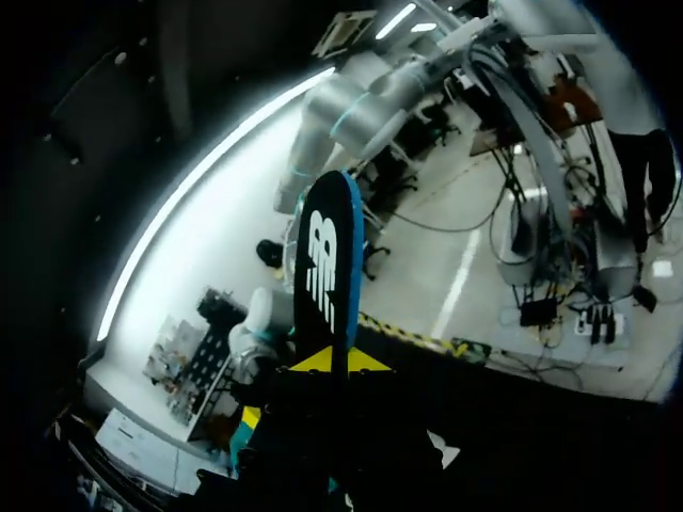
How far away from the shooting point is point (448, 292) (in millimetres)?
1470

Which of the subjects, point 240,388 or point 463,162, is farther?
point 463,162

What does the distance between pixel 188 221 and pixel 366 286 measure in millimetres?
2505

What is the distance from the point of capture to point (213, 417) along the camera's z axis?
2.430 meters

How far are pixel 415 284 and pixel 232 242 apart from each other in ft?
7.810

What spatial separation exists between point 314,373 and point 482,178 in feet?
8.236

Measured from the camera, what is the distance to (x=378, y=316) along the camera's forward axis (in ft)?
6.352

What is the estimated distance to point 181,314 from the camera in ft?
7.968

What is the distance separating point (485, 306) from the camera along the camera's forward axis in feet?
3.757

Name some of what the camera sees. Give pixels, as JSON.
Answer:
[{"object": "insole", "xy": [329, 257]}]

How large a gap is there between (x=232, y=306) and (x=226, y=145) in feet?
7.258

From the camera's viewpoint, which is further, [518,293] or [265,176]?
[265,176]

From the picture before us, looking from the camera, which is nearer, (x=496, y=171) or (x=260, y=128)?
(x=496, y=171)

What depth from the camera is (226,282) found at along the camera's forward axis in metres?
2.746

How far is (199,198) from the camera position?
260.7cm

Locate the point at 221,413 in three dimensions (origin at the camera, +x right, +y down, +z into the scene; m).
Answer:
(-1.856, 2.341, 2.527)

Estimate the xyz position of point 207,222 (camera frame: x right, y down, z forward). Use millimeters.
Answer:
(-1837, -537, 2666)

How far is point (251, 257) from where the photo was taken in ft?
9.597
